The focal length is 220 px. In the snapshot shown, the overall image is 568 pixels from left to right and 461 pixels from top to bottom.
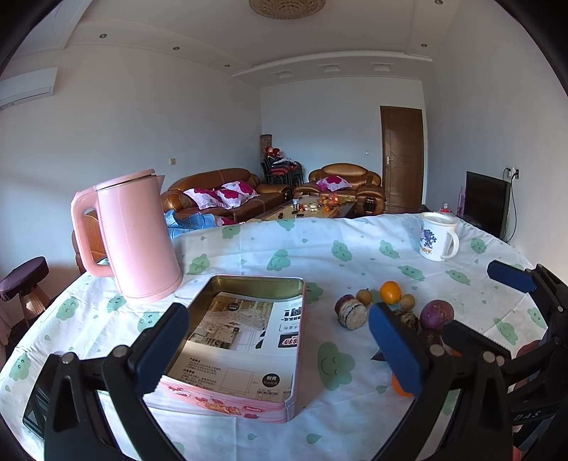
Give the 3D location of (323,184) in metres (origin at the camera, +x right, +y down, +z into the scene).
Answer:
(0.757, -0.959, 3.469)

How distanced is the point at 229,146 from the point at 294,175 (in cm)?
139.0

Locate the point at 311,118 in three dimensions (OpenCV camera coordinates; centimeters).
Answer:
(69.8, -256.5, 391.4)

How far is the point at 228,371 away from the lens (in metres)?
0.212

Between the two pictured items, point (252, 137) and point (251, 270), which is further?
point (252, 137)

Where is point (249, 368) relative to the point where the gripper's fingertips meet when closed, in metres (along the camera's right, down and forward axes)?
(-0.033, 0.110, 0.086)

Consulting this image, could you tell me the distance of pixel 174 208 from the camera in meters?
2.301

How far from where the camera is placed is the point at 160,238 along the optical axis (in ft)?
1.154

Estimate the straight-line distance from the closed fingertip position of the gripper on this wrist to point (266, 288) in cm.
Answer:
20.7

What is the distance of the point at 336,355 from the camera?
0.744 feet

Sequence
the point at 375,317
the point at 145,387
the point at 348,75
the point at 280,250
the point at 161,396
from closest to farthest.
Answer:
the point at 145,387
the point at 375,317
the point at 161,396
the point at 280,250
the point at 348,75

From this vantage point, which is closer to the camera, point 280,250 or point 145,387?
point 145,387

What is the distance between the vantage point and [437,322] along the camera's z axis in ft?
0.672

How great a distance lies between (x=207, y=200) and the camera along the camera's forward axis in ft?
7.843

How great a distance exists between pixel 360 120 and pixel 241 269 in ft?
14.172

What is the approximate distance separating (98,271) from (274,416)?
14.73 inches

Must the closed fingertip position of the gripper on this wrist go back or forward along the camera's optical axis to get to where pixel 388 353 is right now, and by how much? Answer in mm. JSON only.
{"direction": "back", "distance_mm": 50}

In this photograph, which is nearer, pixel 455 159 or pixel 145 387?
pixel 145 387

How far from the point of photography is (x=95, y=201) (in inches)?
10.44

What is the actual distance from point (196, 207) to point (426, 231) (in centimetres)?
236.3

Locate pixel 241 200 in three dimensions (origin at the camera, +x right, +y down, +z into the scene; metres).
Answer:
(-0.489, -0.560, 2.827)

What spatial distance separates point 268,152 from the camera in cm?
418.6

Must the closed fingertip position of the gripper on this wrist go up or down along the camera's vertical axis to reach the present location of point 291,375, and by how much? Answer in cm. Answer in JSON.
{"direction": "down", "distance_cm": 11.0}

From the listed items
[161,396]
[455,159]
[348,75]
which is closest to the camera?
[161,396]

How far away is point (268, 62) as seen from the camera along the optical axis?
2.903 metres

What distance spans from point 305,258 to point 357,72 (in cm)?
449.7

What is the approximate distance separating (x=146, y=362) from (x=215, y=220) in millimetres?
1638
